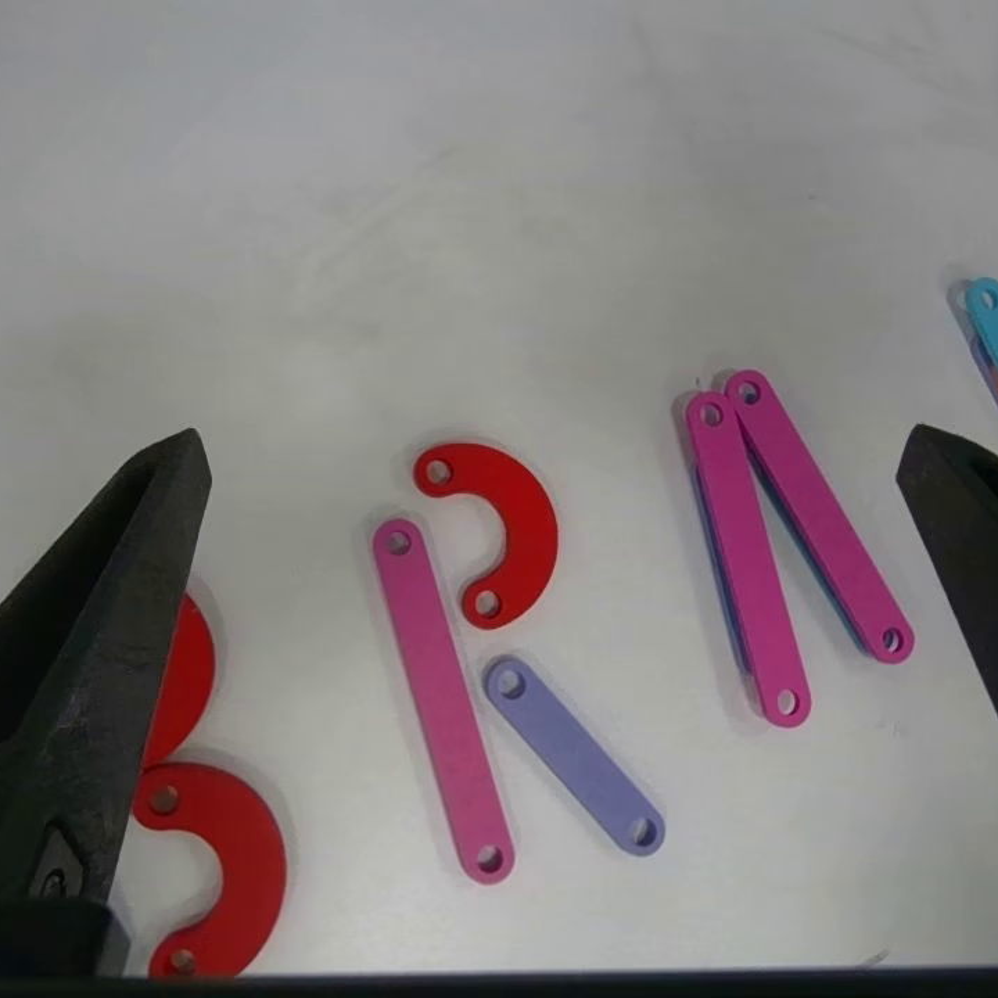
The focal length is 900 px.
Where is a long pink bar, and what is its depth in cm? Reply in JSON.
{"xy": [718, 448], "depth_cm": 34.4}
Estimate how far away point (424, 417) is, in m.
0.331
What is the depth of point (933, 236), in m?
0.400
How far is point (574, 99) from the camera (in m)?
0.371
